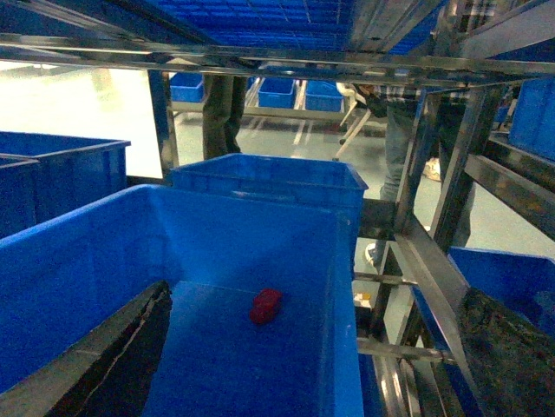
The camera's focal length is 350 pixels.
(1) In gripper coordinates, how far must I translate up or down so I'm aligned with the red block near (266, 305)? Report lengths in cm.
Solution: 28.7 down
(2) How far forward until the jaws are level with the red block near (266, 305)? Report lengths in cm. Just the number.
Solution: 28.8
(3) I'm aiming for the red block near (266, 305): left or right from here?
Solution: left
